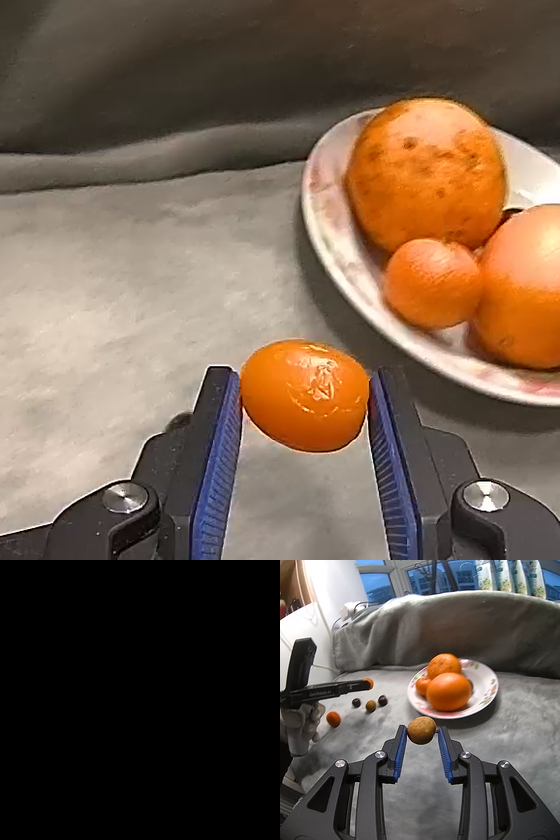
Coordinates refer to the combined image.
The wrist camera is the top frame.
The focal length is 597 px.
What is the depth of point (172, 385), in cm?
19.5
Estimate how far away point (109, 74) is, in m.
0.234
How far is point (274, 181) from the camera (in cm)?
28.5
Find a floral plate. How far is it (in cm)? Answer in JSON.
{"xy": [550, 383], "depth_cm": 21.3}
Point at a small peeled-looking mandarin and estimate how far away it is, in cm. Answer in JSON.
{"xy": [305, 398], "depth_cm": 11.4}
